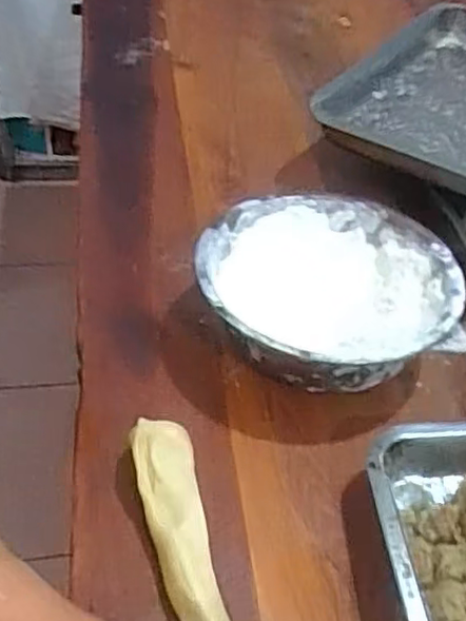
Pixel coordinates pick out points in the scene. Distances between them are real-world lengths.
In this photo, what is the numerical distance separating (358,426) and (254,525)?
0.442 ft

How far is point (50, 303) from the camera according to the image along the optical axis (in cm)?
169.8

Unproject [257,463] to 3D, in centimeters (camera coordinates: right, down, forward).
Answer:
(2.1, 12.4, 52.3)

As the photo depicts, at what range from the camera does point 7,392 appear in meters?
1.466

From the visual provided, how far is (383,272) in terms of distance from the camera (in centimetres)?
65.9

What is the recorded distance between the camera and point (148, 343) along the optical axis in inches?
24.79

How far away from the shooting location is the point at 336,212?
2.208ft

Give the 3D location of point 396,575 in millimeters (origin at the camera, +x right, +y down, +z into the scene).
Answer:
(105, 169, 400)

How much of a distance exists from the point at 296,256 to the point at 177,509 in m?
0.298

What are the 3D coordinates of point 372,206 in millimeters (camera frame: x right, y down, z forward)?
(138, -96, 669)

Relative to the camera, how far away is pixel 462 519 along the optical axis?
0.453m

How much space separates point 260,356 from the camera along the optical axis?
55.3cm

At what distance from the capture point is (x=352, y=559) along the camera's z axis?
0.453 meters

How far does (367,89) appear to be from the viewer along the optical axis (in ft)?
2.884
